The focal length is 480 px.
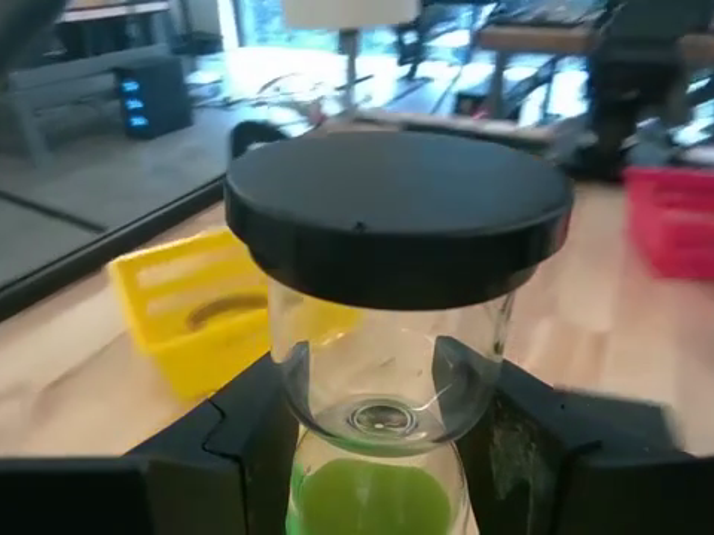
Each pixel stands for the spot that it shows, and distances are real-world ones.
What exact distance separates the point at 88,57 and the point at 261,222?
12.986 ft

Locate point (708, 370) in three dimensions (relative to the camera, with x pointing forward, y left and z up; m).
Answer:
(0.321, -0.227, -0.067)

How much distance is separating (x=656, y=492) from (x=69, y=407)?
0.32m

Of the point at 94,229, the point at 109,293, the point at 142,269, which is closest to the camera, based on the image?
the point at 142,269

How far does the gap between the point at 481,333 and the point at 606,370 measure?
29.4cm

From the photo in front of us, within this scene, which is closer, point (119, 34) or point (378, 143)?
point (378, 143)

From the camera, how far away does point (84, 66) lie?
321.2 cm

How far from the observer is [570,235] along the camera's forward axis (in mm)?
477

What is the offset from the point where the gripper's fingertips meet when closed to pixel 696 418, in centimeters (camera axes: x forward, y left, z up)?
(17.8, -19.3, -6.8)

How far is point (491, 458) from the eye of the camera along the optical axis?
0.260 ft

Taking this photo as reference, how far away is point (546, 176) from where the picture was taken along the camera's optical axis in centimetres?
7.5

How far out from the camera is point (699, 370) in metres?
0.32

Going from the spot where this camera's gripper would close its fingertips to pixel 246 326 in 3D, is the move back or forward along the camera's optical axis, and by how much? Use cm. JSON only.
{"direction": "forward", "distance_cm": 16.5}

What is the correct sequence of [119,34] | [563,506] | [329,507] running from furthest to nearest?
[119,34]
[329,507]
[563,506]

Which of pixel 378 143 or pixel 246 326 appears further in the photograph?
pixel 246 326

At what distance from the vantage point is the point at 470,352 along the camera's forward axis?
0.233 ft

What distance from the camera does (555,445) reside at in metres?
0.06

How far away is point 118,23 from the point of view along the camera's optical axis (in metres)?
3.37

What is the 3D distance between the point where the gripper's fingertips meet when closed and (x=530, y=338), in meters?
0.27

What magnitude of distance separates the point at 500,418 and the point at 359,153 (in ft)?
0.16

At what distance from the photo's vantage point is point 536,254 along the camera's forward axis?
0.06 meters

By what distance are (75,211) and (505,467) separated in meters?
2.88

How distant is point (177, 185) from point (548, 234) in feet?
9.67

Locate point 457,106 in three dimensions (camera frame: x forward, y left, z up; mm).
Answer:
(2516, -512, 830)

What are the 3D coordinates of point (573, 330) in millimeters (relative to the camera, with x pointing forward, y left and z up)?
(355, -156, -46)

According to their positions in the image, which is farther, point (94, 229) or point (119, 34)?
point (119, 34)

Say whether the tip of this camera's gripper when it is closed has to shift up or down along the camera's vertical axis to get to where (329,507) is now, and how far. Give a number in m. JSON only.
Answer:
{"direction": "down", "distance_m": 0.022}
